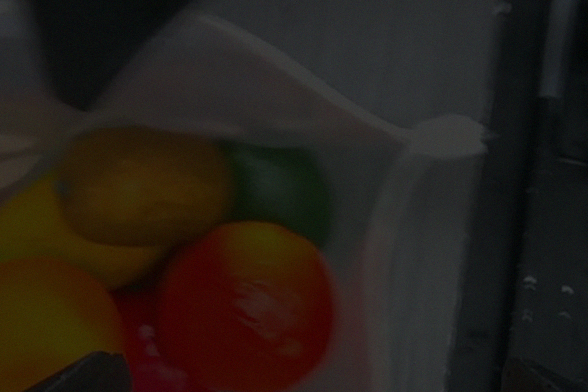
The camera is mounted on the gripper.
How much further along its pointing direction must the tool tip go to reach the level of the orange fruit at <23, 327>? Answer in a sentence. The forward distance from the fingertips along the approach axis to the orange fruit at <23, 327> is 2.3 inches.
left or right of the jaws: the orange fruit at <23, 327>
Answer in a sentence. The orange fruit at <23, 327> is positioned to the gripper's left.
